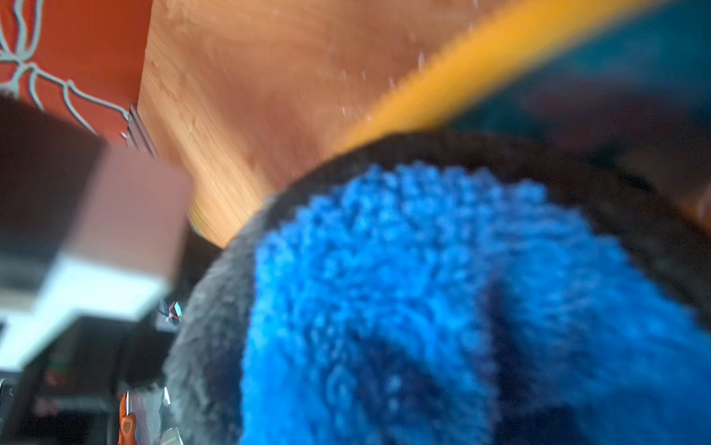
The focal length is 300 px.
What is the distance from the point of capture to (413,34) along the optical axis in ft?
0.533

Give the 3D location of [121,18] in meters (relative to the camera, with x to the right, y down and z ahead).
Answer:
(-0.354, -0.286, 0.441)

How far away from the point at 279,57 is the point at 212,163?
13.8 cm

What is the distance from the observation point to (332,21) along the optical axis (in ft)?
0.661

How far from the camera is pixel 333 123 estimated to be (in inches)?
7.90

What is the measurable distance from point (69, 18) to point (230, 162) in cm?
37.5

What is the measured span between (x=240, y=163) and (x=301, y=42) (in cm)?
11.4

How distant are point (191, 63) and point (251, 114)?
0.160m

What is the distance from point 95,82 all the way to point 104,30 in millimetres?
80

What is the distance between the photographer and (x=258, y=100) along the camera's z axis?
25.9 cm

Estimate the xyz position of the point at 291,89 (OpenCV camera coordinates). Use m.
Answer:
(-0.049, -0.095, 0.229)

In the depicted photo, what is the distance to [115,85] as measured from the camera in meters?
0.485

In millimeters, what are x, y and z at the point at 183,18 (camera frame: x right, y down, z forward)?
(-215, -236, 367)

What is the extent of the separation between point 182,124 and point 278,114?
0.208 meters

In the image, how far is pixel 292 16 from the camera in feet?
0.748

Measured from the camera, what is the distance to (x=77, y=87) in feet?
1.517

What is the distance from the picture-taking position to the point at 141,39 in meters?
0.469

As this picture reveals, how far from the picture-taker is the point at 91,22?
425 mm
